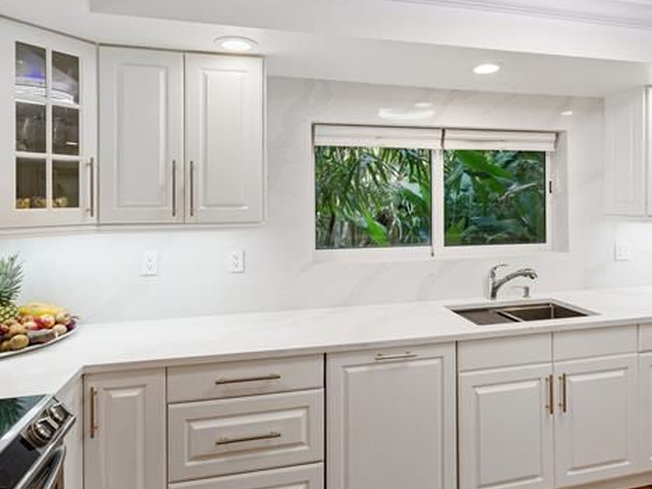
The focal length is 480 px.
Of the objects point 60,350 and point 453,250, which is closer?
point 60,350

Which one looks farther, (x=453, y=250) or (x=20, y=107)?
(x=453, y=250)

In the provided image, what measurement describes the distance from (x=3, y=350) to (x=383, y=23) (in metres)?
1.89

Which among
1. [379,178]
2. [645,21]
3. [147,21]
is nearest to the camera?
[147,21]

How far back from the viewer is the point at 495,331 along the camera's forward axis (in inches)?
83.0

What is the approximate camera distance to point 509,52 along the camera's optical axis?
6.40 ft

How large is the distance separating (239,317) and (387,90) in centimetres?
145

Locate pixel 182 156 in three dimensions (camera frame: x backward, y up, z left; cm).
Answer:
(-208, 39, 60)

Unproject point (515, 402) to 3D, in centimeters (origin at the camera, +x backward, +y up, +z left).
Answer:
(-216, -70, -86)

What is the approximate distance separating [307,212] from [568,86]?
1600mm

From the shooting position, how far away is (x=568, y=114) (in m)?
2.81

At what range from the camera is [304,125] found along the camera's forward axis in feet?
8.27

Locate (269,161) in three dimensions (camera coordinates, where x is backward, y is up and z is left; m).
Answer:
(-2.50, 0.44, 0.28)

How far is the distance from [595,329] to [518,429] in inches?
23.4

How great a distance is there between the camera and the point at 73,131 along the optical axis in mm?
1956

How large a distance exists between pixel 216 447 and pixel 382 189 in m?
1.58

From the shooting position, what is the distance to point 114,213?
206cm

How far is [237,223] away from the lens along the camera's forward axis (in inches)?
85.2

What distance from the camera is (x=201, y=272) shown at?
2474 millimetres

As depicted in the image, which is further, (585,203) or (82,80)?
(585,203)

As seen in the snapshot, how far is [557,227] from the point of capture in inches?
116

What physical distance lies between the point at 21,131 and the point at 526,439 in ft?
7.98

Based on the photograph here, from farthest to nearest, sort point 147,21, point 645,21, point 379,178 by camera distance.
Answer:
point 379,178
point 645,21
point 147,21
